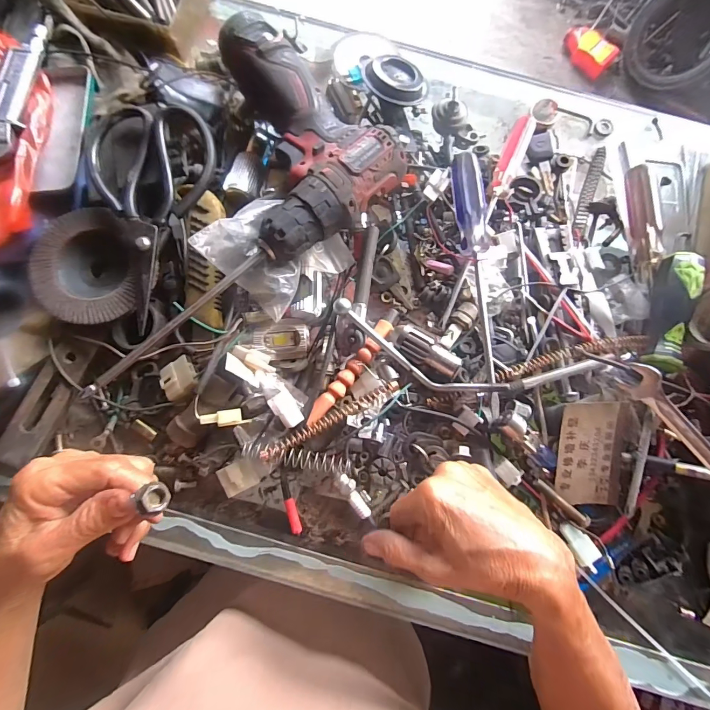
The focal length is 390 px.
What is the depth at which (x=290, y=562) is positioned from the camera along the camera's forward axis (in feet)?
1.08

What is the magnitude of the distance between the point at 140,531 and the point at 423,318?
10.86 inches

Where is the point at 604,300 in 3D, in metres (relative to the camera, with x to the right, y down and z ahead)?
(0.228, -0.049, 0.356)

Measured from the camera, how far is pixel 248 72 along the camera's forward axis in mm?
338

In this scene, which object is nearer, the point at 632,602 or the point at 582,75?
the point at 632,602

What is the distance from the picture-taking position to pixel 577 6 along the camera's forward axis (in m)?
1.74

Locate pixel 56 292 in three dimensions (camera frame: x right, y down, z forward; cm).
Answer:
(-23.8, -5.0, 31.1)

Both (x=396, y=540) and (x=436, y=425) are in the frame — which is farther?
(x=436, y=425)

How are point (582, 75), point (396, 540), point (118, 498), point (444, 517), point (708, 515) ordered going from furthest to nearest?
point (582, 75) → point (708, 515) → point (396, 540) → point (444, 517) → point (118, 498)

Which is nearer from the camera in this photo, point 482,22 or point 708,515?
point 708,515

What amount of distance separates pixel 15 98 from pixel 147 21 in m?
0.14

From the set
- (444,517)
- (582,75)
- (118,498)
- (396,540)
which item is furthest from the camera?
(582,75)

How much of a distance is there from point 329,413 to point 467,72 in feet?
1.28

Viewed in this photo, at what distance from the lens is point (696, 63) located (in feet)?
5.29

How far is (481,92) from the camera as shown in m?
0.41

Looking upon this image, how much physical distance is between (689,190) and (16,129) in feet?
2.11

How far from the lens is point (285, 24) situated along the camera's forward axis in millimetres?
413

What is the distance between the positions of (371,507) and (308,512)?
5.4 centimetres

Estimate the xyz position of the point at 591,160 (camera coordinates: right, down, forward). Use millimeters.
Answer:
(242, -199, 399)

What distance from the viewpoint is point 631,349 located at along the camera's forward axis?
0.36 m

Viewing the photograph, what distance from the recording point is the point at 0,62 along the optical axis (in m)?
0.34

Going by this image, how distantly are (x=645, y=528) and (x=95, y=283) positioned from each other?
509 millimetres

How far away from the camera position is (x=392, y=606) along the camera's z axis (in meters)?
0.33
